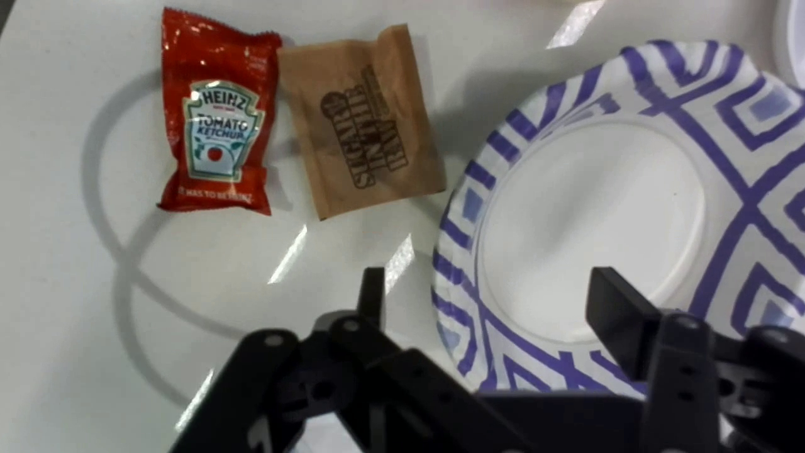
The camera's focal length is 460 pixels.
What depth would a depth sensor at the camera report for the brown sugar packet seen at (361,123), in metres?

Approx. 0.163 meters.

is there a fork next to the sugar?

no

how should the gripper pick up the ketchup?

Grip it gently by a sealed end so it doesn't burst.

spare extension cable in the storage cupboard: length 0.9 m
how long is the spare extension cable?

0.9 m

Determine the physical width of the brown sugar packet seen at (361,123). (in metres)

Approx. 0.048 meters.

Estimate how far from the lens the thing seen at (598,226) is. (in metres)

Approx. 0.202 meters.

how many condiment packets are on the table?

two

